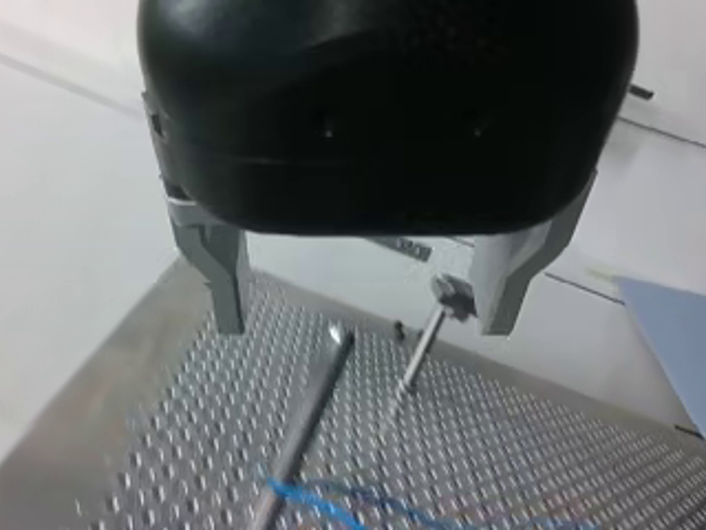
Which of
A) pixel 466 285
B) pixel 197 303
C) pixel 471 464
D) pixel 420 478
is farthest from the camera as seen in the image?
pixel 197 303

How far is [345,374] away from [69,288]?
0.835 meters

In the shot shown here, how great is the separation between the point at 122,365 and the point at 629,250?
116.0cm

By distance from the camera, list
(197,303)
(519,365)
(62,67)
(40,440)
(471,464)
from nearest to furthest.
(40,440) < (471,464) < (197,303) < (62,67) < (519,365)

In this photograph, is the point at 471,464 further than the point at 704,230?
No

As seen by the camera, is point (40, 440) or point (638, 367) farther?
point (638, 367)

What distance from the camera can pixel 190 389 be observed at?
475 mm

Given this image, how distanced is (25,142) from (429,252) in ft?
2.429

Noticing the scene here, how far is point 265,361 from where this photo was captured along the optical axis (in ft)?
1.841

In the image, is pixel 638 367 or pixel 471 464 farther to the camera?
pixel 638 367

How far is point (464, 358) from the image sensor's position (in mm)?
750

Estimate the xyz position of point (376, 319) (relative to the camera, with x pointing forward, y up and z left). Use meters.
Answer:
(0.757, -0.061, -0.026)

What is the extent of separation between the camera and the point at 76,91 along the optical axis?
3.711 ft

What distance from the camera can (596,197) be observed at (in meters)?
1.369

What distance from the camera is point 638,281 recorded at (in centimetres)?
128.1

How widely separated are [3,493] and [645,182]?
4.250ft

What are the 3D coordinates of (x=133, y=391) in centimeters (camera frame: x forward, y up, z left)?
(44.4, -8.6, 14.8)

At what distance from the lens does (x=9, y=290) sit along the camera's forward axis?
1.245m

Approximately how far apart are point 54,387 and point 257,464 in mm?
1035

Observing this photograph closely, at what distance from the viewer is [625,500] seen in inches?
23.22

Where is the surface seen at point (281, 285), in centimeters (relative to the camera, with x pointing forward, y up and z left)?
(73.7, -2.3, 7.9)

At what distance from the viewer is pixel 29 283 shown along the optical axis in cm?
124.0

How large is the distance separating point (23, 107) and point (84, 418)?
3.020 ft
